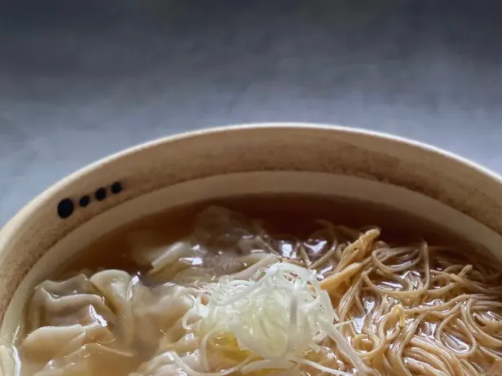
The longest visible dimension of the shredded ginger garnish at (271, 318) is 2 inches.
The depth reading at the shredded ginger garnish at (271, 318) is 15 inches.
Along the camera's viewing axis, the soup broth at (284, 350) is 15 inches out.
